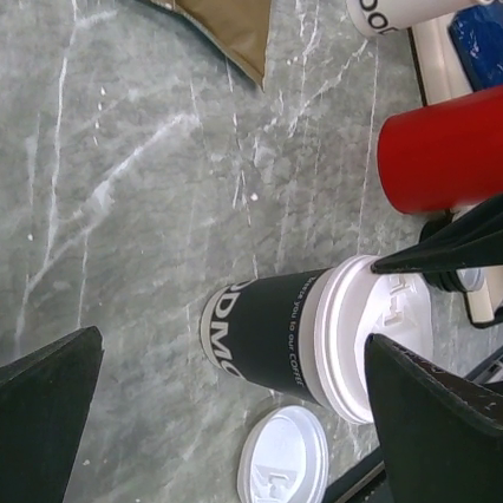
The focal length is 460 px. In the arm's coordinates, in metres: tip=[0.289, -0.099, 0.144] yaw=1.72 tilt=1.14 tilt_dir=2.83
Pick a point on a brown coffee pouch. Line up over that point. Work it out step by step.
Brown coffee pouch: pixel (235, 24)
Spot straight below the gripper: (65, 330)
Error right in the image ≈ 0.093 m
Error up in the image ≈ 0.202 m
Image right, in the arm's axes = (cos(yaw), sin(yaw)) = (cos(1.72), sin(1.72)) = (-0.149, 0.989)
Image up, in the arm's axes = (-sin(yaw), cos(yaw)) = (-0.989, -0.149)
Move = error right * image right + error up * image up = 0.093 * (-0.149, 0.989) + 0.202 * (-0.989, -0.149) = (-0.214, 0.062) m
New position = tip + move = (0.289, -0.099) + (-0.214, 0.062) = (0.075, -0.037) m
Distance to move = sqrt((-0.214)^2 + 0.062^2) = 0.223 m
Lined up to begin with (within 0.02 m)? 0.223 >= 0.02, so no
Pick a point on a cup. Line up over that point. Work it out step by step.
Cup: pixel (286, 333)
Spot straight below the gripper: (65, 330)
Error right in the image ≈ 0.081 m
Error up in the image ≈ 0.000 m
Image right, in the arm's axes = (cos(yaw), sin(yaw)) = (cos(1.72), sin(1.72)) = (-0.149, 0.989)
Image up, in the arm's axes = (-sin(yaw), cos(yaw)) = (-0.989, -0.149)
Move = error right * image right + error up * image up = 0.081 * (-0.149, 0.989) + 0.000 * (-0.989, -0.149) = (-0.012, 0.080) m
New position = tip + move = (0.289, -0.099) + (-0.012, 0.080) = (0.277, -0.019) m
Distance to move = sqrt((-0.012)^2 + 0.080^2) = 0.081 m
Lined up to begin with (within 0.02 m)? 0.081 >= 0.02, so no
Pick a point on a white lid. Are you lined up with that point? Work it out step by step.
White lid: pixel (282, 475)
Spot straight below the gripper: (65, 330)
Error right in the image ≈ 0.170 m
Error up in the image ≈ -0.113 m
Image right, in the arm's axes = (cos(yaw), sin(yaw)) = (cos(1.72), sin(1.72)) = (-0.149, 0.989)
Image up, in the arm's axes = (-sin(yaw), cos(yaw)) = (-0.989, -0.149)
Move = error right * image right + error up * image up = 0.170 * (-0.149, 0.989) + (-0.113) * (-0.989, -0.149) = (0.086, 0.185) m
New position = tip + move = (0.289, -0.099) + (0.086, 0.185) = (0.375, 0.086) m
Distance to move = sqrt(0.086^2 + 0.185^2) = 0.204 m
Lined up (within 0.02 m)? 0.204 >= 0.02, so no
